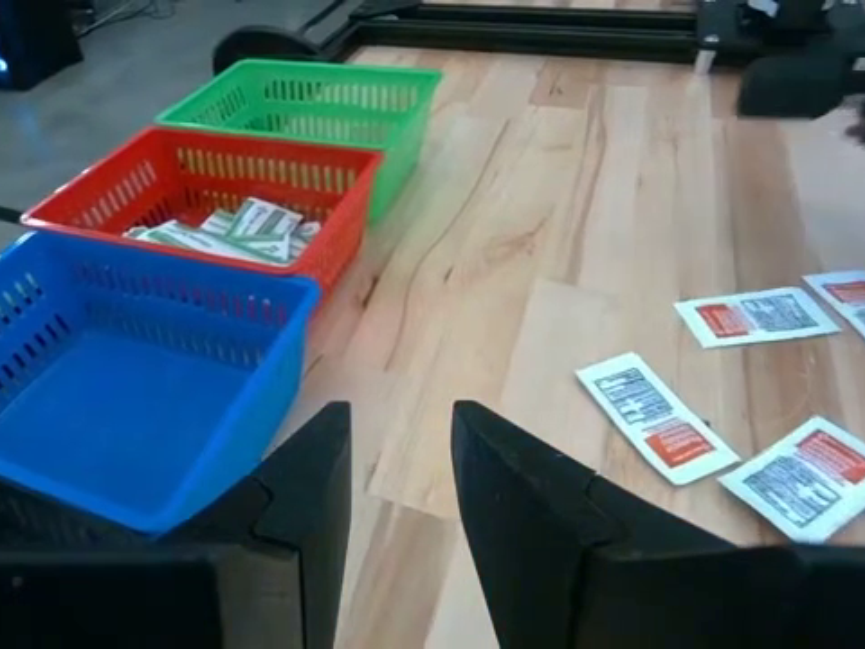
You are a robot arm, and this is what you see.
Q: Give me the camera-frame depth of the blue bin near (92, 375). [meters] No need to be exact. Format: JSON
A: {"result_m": 0.28}
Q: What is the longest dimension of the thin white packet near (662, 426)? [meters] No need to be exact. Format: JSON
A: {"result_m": 0.06}
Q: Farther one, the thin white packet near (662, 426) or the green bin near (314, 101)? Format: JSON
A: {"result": "green bin"}
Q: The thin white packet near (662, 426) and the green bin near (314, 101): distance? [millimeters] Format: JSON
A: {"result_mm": 313}
